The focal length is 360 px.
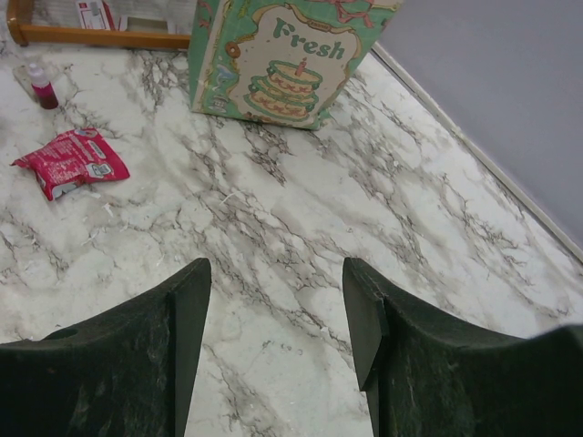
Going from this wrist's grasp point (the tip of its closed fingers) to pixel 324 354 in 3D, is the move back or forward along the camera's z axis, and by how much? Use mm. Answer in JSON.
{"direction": "forward", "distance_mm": 225}

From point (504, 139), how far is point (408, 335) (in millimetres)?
619

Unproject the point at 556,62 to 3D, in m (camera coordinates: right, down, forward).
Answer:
(0.359, -0.215, 0.484)

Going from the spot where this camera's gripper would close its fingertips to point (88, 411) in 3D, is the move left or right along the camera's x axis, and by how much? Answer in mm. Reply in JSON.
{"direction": "left", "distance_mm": 28}

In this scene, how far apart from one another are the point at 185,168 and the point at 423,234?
1.063ft

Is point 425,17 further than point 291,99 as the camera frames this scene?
Yes

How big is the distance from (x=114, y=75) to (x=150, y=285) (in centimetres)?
31.9

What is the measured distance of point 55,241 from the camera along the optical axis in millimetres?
367

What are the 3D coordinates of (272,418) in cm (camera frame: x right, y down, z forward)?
(-1.9, 18.6, 33.3)

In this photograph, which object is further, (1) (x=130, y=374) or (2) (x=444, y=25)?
(2) (x=444, y=25)

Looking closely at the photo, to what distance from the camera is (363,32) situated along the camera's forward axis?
0.38 metres

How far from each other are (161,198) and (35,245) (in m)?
0.13

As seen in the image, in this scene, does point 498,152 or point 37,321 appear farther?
point 498,152

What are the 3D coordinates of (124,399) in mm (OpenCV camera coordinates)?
(-33, 35, 70)

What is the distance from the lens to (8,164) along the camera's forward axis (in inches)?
15.65

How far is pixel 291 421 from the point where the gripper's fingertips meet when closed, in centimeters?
25.3

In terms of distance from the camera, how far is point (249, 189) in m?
0.46

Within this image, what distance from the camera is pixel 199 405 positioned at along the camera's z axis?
325 millimetres

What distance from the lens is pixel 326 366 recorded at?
369 millimetres

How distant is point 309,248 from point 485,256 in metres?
0.25

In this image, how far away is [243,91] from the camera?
0.45m

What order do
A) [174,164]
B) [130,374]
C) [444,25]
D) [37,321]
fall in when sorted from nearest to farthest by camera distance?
1. [130,374]
2. [37,321]
3. [174,164]
4. [444,25]

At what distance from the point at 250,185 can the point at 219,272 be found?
12.4 cm

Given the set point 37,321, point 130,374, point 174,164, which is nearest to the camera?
point 130,374

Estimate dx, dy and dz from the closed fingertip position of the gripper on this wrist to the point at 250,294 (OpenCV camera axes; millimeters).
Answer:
(-39, 62, 239)

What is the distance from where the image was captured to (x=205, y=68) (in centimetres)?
43.8

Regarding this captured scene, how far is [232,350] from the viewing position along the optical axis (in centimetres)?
35.5
